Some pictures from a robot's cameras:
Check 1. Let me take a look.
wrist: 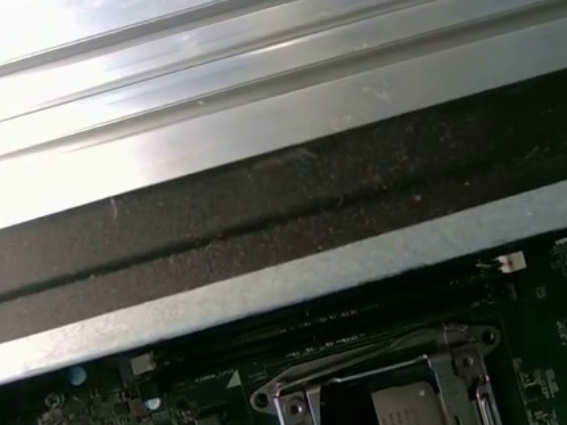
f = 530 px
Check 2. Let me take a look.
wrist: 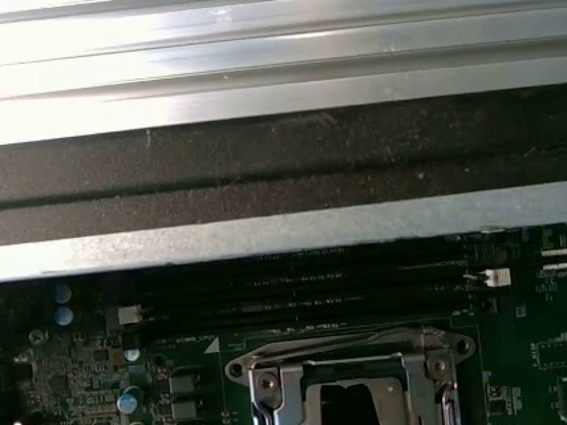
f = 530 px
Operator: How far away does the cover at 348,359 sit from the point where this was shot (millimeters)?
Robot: Around 210 mm
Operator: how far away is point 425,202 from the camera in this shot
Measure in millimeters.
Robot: Around 69 mm
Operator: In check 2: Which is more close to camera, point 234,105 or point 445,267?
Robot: Point 445,267
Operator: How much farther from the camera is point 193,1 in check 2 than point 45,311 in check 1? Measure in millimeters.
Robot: 180 mm
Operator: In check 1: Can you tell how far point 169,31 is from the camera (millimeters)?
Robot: Around 241 mm
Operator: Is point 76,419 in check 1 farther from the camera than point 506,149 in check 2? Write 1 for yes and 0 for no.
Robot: 1
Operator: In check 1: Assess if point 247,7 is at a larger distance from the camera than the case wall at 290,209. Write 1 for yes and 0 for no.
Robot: 1
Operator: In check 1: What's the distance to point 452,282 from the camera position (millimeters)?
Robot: Around 205 mm
